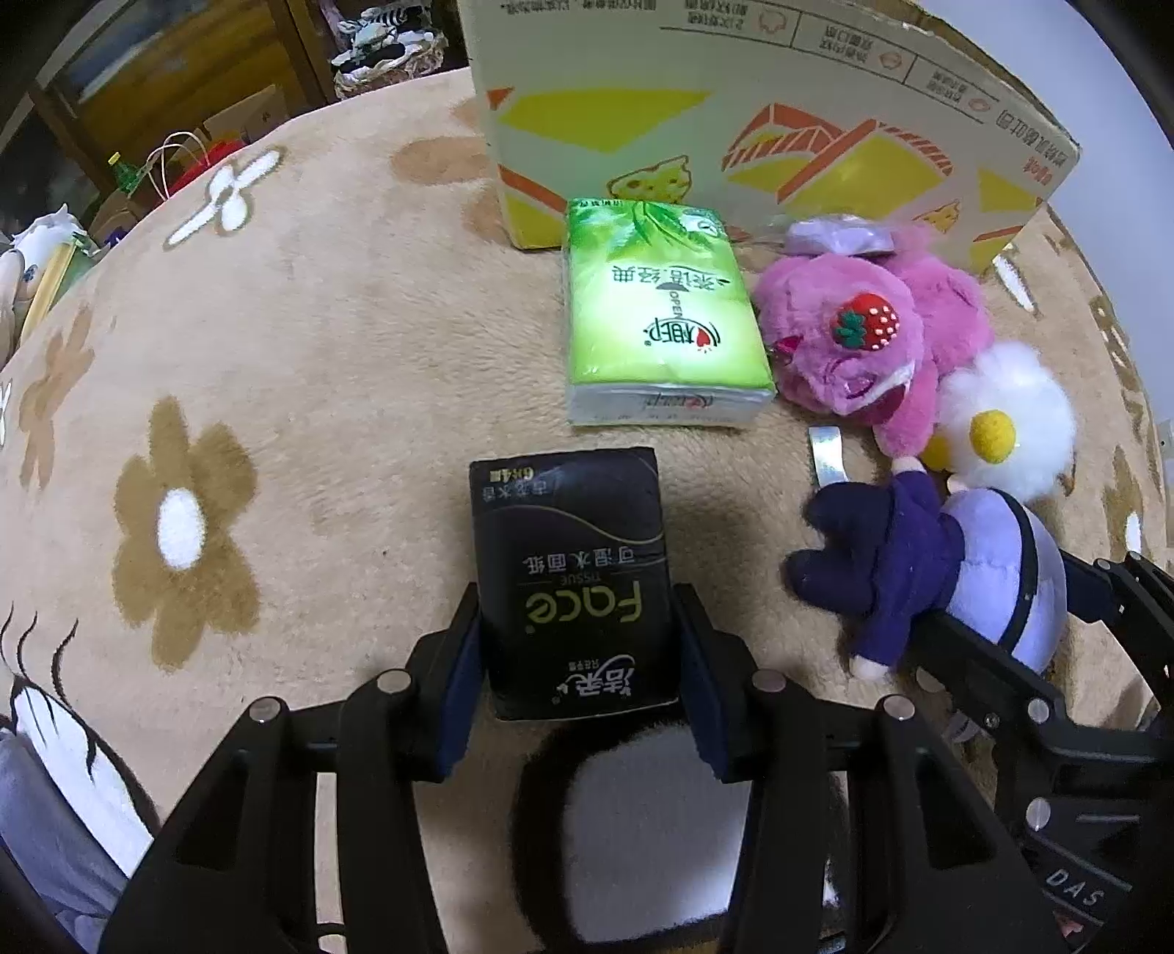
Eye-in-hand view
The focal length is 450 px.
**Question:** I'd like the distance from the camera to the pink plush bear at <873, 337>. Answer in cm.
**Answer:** ~9.5 cm

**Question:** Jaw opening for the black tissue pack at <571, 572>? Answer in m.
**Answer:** ~0.044 m

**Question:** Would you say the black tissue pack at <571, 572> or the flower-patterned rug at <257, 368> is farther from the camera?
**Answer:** the flower-patterned rug

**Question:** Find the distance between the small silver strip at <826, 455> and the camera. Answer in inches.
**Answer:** ~5.0 in

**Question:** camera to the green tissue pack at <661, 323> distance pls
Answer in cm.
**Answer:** ~10.6 cm

